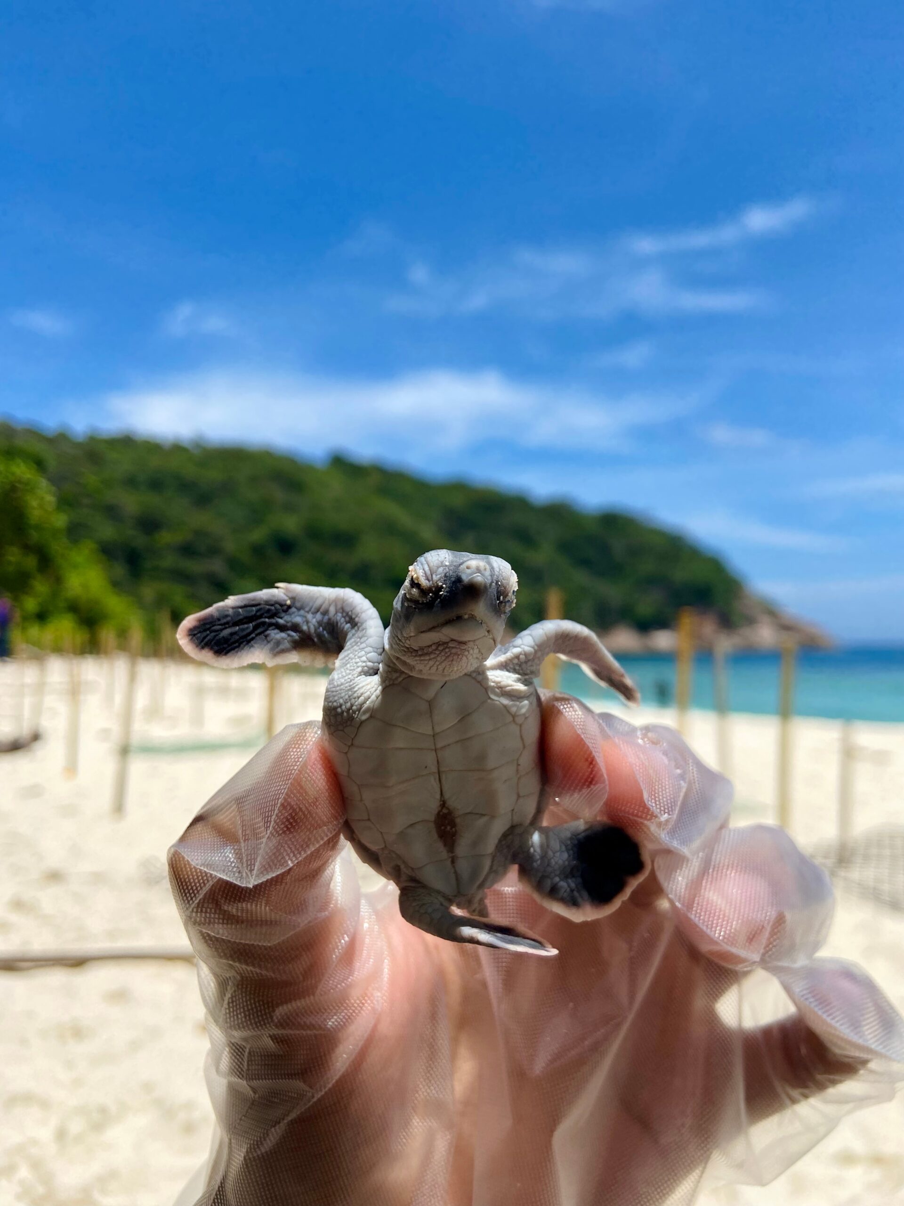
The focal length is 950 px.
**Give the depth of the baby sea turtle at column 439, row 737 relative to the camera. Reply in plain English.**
That's 17.3 centimetres.

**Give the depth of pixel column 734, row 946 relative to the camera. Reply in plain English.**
That's 18.6 centimetres.

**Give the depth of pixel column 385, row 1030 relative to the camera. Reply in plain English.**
That's 19.5 centimetres.

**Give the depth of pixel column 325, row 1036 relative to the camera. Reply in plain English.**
That's 18.0 centimetres.

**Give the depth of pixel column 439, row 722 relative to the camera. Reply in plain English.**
That's 17.2 centimetres.

